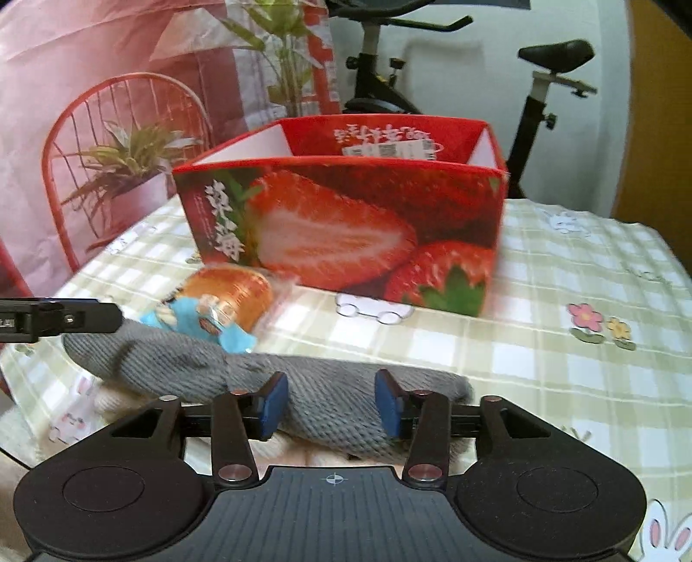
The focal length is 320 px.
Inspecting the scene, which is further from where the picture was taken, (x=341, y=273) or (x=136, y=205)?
(x=136, y=205)

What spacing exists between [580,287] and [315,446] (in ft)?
0.994

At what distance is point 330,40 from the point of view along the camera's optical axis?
0.801m

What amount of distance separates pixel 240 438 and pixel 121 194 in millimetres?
688

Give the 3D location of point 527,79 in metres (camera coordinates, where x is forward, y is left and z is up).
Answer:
(0.807, -0.723, 0.819)

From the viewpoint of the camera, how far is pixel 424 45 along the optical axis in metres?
0.953

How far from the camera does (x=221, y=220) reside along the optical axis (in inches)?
11.91

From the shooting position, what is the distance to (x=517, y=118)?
0.927 m

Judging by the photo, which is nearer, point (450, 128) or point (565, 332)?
point (565, 332)

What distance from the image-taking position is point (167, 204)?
23.07 inches

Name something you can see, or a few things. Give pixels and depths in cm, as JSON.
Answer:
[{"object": "strawberry box", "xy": [346, 225], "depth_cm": 25.2}, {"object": "checked tablecloth", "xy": [562, 358], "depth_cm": 20.8}]

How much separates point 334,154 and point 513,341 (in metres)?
0.355

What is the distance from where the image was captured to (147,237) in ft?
1.563

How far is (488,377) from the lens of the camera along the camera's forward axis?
0.211 meters

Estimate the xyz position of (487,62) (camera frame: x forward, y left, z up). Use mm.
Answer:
(858, -591, 903)

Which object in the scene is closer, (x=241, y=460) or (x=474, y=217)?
(x=241, y=460)

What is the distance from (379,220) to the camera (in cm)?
23.7

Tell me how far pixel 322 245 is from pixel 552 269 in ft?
0.828
